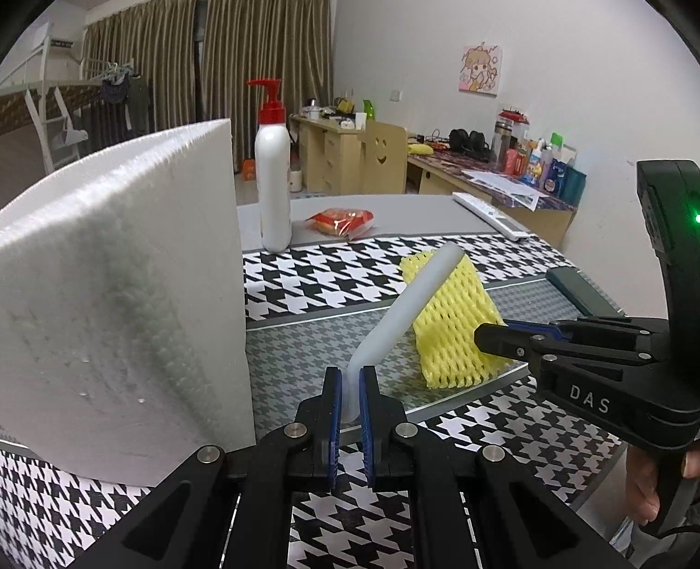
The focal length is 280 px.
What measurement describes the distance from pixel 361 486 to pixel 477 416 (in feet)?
0.315

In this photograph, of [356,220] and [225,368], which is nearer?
[225,368]

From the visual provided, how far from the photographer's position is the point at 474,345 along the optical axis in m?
0.169

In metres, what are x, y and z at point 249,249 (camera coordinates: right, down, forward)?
(-0.122, -0.044, 0.328)

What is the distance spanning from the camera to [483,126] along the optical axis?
1.200 m

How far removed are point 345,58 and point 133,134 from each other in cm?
257.0

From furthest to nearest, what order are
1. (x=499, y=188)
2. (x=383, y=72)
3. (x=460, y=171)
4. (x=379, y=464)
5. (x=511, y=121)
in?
(x=383, y=72) → (x=511, y=121) → (x=460, y=171) → (x=499, y=188) → (x=379, y=464)

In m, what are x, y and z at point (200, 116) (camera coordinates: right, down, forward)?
(-1.847, -2.136, 2.717)

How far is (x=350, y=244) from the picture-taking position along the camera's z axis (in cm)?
34.9

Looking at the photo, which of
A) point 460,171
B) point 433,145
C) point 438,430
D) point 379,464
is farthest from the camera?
point 433,145

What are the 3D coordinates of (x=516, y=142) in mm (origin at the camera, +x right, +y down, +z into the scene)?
(716, -626, 960)

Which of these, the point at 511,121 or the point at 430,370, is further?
the point at 511,121

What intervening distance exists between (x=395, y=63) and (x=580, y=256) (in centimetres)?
193.3

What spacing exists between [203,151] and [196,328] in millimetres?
74

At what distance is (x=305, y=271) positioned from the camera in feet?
0.975

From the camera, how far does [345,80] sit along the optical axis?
2629 millimetres

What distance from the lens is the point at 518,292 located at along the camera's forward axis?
0.299 meters

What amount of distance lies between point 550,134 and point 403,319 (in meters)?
1.282

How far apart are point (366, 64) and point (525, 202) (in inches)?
96.59

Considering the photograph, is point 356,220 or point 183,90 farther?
point 183,90

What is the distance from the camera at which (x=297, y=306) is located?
0.830 feet

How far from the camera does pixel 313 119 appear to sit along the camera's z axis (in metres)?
2.289

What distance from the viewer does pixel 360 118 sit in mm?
1604
